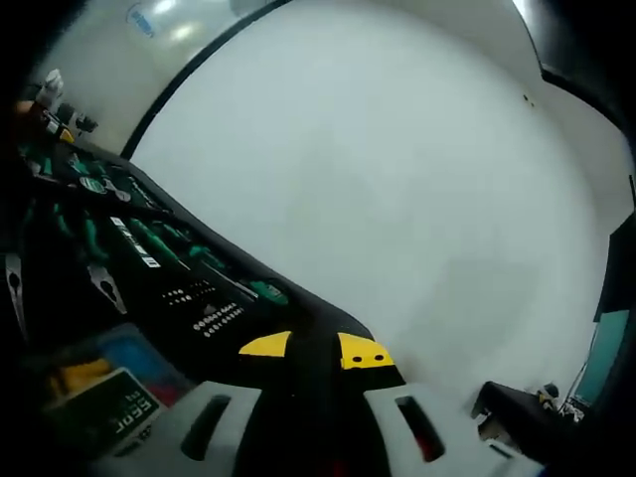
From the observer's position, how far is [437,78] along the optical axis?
587 mm

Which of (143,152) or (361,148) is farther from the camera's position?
(143,152)

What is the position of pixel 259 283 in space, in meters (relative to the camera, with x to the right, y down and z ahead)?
(-0.082, 0.067, 0.301)

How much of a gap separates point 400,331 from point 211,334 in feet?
1.880

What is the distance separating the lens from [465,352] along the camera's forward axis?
517 millimetres

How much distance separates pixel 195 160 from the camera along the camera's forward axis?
643mm

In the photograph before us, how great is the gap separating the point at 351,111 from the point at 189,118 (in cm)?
65.5

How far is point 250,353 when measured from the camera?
0.273ft

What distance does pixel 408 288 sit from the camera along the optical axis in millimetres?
557

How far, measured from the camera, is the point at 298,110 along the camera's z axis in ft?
2.040

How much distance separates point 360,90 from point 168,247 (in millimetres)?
753

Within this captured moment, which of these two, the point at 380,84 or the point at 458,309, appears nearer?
the point at 458,309

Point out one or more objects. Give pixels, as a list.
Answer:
- green-labelled packet (104,412)
- toolbox (61,297)

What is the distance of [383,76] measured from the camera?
606 millimetres

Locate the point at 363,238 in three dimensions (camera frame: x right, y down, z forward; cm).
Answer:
(13.5, -0.2, 57.9)

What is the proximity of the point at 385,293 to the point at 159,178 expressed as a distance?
3.028 ft

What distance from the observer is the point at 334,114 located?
2.002ft

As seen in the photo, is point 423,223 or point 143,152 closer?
point 423,223
